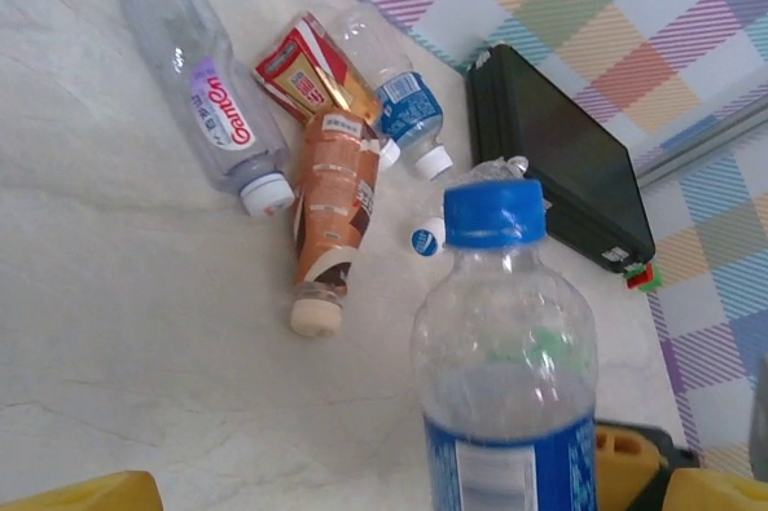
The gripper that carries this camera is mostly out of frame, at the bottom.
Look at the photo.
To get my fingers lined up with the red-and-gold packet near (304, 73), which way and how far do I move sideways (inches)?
Maybe 3.0 in to the left.
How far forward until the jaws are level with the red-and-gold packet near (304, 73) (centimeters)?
34.9 cm forward.
